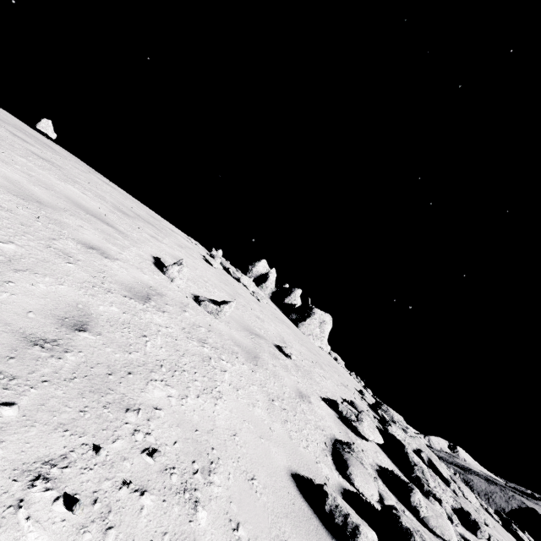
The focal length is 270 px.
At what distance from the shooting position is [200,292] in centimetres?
630

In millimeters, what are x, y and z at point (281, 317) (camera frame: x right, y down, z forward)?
(722, 2970, 17125)

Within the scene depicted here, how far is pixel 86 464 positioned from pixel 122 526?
33cm

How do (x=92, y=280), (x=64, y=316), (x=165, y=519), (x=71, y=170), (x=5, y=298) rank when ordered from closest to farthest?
(x=165, y=519), (x=5, y=298), (x=64, y=316), (x=92, y=280), (x=71, y=170)

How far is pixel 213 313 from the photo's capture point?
525cm

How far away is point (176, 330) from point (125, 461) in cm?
208

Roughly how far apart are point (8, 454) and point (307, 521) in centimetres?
204

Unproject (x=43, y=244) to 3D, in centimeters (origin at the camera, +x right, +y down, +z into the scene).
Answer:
(-249, -28, 297)

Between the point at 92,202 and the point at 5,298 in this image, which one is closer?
the point at 5,298

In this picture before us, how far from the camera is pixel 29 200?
149 inches

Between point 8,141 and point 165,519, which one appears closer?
point 165,519

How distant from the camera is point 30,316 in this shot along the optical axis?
192 cm

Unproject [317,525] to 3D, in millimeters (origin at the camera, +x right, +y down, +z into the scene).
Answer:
(369, 2006, 2129)

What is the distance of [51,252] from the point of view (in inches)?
116

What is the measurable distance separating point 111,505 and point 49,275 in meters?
2.14

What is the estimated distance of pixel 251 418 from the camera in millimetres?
2861

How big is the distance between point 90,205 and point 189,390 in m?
5.47

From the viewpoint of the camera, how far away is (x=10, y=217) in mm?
2979

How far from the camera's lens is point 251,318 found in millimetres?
8086

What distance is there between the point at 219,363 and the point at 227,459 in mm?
1513

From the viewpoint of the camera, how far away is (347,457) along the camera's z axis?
11.5ft

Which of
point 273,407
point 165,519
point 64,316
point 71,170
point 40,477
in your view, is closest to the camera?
point 40,477
